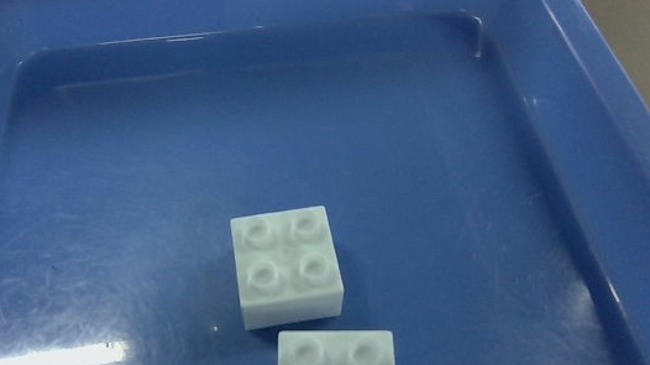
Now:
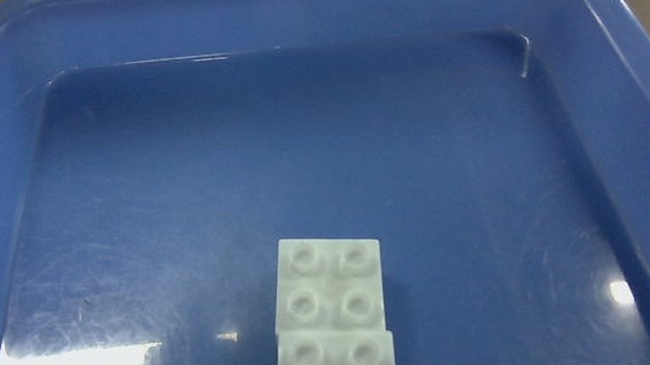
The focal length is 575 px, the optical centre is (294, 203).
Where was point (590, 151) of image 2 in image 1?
[536, 125]
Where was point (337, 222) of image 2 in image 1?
[297, 192]
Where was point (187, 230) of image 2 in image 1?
[153, 201]
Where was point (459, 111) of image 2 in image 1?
[414, 89]
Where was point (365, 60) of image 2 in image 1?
[326, 41]
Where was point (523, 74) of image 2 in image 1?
[477, 55]
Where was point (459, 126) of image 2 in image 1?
[414, 103]
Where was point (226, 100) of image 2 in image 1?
[192, 79]
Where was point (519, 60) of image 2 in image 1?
[473, 40]
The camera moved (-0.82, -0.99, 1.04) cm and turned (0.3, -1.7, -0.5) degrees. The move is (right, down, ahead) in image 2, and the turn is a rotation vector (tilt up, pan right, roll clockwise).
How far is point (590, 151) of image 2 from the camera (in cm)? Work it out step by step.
Same point in image 1: (536, 125)
Lens distortion: small
Without the rotation = (536, 125) rotated by (-0.3, 1.7, 0.5) degrees = (557, 129)
Shift in x = 557 - 590 = -33 px
Pixels from centre = 557 - 294 = 263 px
Depth = (focal length * move right - pixels from centre * move ahead) / shift = (575 * (-0.82) - 263 * 1.04) / (-33) = (-471.5 - 273.52) / (-33) = -745.02 / (-33) = 22.6 cm
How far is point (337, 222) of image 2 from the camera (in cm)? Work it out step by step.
Same point in image 1: (297, 192)
Lens distortion: small
Without the rotation = (297, 192) rotated by (-0.3, 1.7, 0.5) degrees = (314, 195)
Shift in y = 195 - 222 = -27 px
Pixels from centre = 195 - 203 = -8 px
Depth = (focal length * move down - pixels from centre * move ahead) / shift = (575 * (-0.99) - (-8) * 1.04) / (-27) = (-569.25 - (-8.32)) / (-27) = -560.93 / (-27) = 20.8 cm
